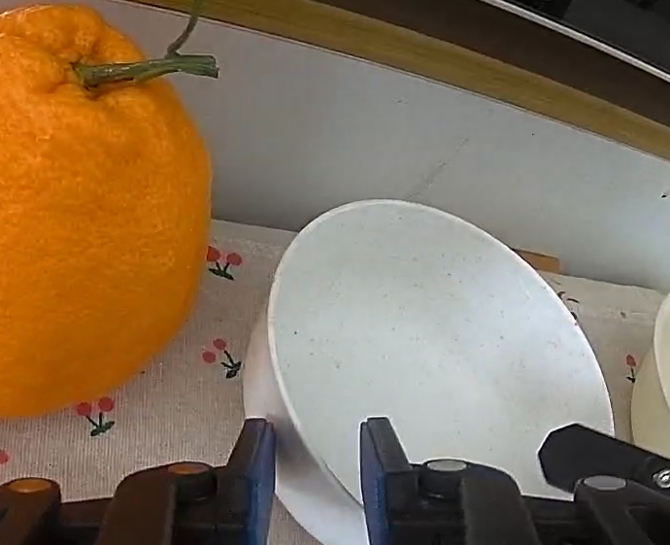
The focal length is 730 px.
The surface at (438, 237) from the surface at (166, 271), distance? 88 mm.
Could you estimate how far the surface at (442, 503) is from the camera? 106 mm.
How far away does the surface at (382, 476) sit from the point where this was shot? 113 mm.
Is the surface at (166, 271) further away from the camera than the surface at (645, 207)? No.
the depth at the surface at (155, 381)? 202 mm.
Estimate the distance between the camera and the surface at (438, 237). 215 mm.
how far between the surface at (382, 476) and the surface at (442, 503) 12 mm.
How far from the surface at (547, 462) is the surface at (155, 381)? 111 mm.
